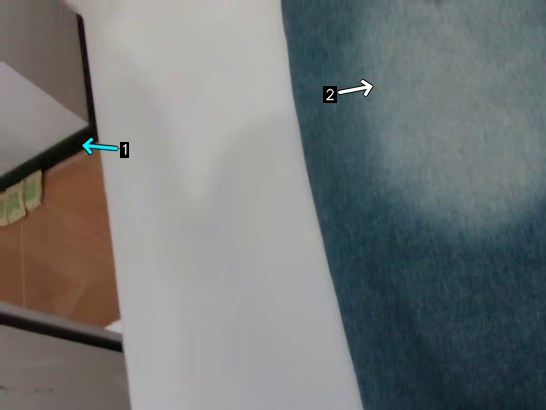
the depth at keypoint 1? about 1.454 m
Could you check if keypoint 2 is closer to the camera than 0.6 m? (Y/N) Y
